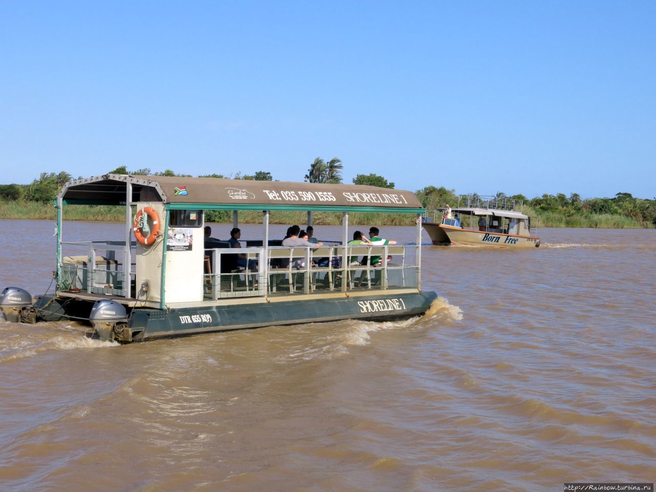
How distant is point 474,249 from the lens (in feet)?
112

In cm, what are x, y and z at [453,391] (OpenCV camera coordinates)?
(164, 189, 908)

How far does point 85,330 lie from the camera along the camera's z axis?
38.1ft

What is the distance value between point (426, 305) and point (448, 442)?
6638 millimetres

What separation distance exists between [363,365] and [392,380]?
717 mm

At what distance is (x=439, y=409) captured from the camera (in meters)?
8.26

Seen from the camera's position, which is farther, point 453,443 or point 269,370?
point 269,370

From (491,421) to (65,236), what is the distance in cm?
2697

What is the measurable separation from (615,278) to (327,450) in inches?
755

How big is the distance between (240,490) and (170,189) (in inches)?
221

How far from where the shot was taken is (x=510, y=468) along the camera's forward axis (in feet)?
21.6

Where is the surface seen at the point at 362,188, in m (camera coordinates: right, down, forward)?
(0.66, -1.09, 13.22)

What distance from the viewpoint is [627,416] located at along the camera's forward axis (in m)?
8.25

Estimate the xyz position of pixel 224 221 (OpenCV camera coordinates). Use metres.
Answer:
(-6.29, -1.51, 42.47)

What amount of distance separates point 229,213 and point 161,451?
1245 inches

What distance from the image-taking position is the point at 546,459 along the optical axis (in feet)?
22.4

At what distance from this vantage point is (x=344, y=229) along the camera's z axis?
41.4 feet

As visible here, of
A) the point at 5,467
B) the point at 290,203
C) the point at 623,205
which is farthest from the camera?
the point at 623,205

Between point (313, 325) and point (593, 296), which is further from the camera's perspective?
point (593, 296)

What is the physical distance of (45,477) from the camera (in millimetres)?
5852

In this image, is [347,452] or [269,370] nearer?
[347,452]

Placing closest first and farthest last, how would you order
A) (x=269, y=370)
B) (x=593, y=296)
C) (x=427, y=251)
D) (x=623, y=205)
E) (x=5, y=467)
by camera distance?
(x=5, y=467) < (x=269, y=370) < (x=593, y=296) < (x=427, y=251) < (x=623, y=205)

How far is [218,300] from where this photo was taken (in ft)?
36.4
